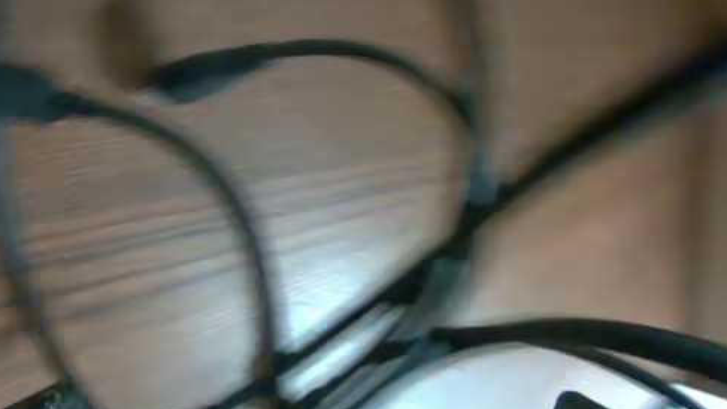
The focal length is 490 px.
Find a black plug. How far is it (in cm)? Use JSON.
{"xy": [199, 75], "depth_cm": 20.2}
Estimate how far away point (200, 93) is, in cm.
20.4
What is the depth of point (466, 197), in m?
0.327
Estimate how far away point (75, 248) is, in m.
0.181
